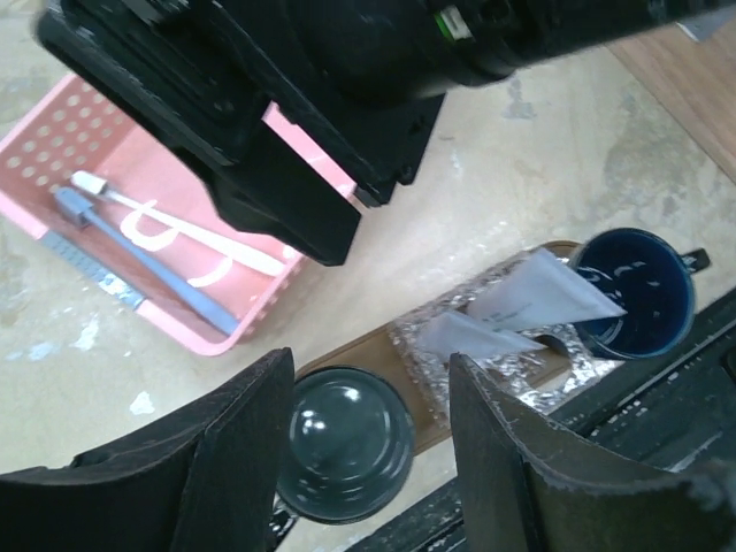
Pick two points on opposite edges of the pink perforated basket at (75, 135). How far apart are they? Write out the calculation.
True size: about 21.3 cm
Opposite edges: (16, 126), (258, 320)
Size in the image = sqrt((258 - 16)^2 + (320 - 126)^2) = 310 px
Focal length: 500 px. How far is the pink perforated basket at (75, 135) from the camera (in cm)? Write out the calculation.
Distance from the camera = focal length * true size / size in the image = 500 * 21.3 / 310 = 34.4 cm
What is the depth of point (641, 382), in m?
0.436
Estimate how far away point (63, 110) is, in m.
0.353
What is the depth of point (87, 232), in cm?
39.3
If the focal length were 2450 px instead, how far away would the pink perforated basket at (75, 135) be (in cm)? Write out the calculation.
Distance from the camera = focal length * true size / size in the image = 2450 * 21.3 / 310 = 168.3 cm
